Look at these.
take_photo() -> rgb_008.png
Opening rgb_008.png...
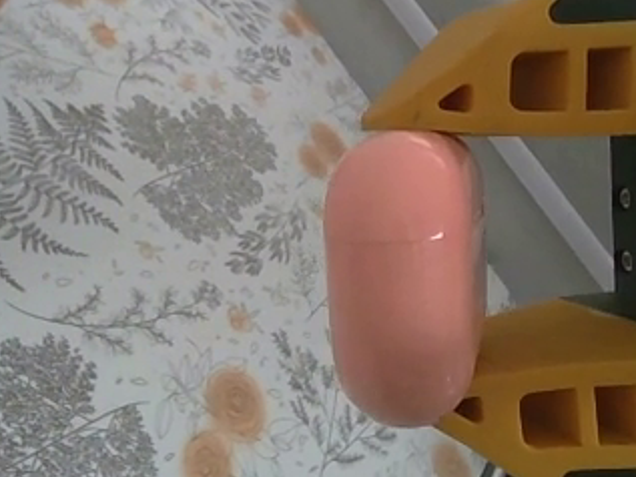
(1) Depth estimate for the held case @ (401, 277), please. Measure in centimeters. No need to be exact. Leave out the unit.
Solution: 11
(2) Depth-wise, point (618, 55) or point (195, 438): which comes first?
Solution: point (618, 55)
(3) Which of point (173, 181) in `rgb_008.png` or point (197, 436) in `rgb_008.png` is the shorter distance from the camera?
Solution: point (197, 436) in `rgb_008.png`
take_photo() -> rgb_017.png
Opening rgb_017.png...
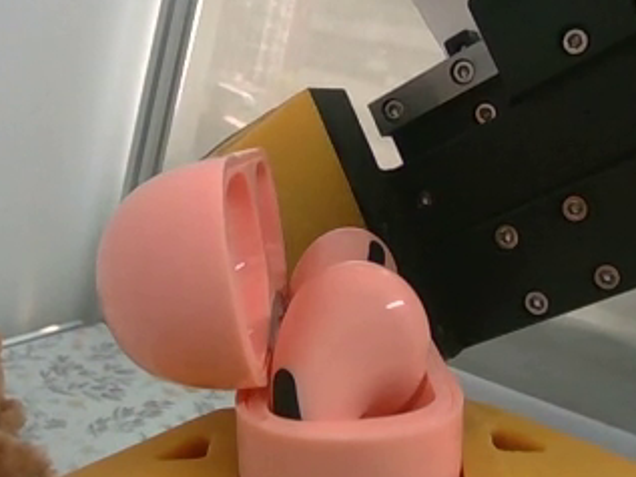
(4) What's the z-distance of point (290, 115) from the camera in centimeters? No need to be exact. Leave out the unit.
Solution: 15
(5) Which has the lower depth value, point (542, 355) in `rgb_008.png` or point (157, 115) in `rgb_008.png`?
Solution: point (542, 355) in `rgb_008.png`
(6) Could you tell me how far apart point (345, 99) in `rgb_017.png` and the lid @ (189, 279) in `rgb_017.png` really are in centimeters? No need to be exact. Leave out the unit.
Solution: 11
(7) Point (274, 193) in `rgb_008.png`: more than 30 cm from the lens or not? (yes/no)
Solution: Yes
